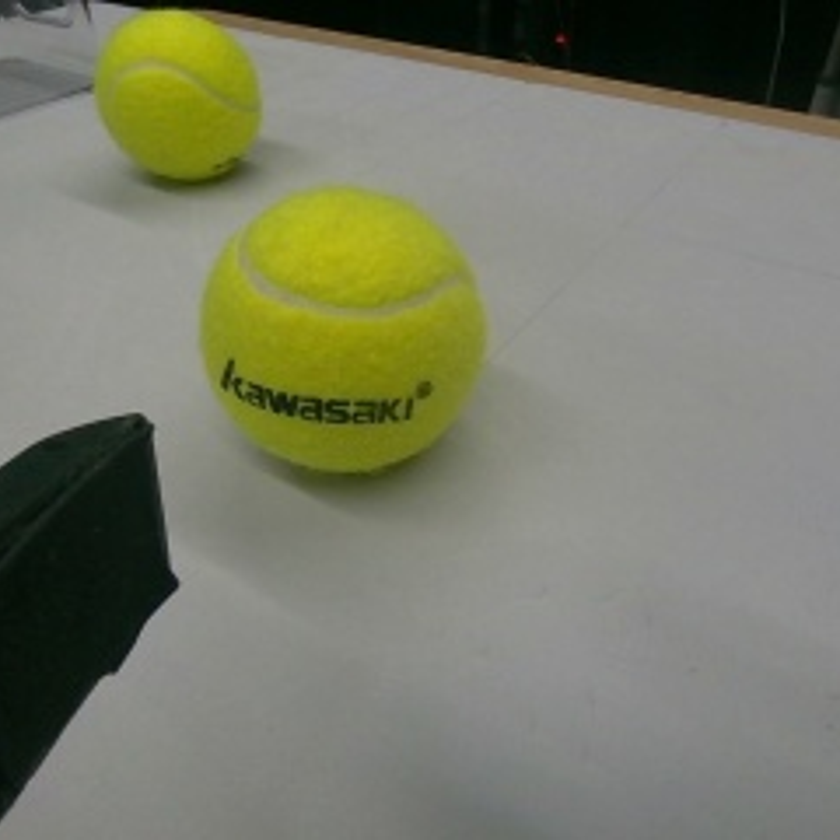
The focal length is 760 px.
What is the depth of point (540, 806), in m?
0.13
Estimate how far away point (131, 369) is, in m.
0.23
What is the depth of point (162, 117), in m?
0.29
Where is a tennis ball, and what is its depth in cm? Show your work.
Pixel: (341, 309)
Opposite edges: (219, 267), (466, 390)
Apparent size = sqrt((466 - 219)**2 + (390 - 267)**2) = 276 px
Real size ~ 6.0 cm
Distance = focal length * real size / apparent size = 760 * 6.0 / 276 = 16.5 cm
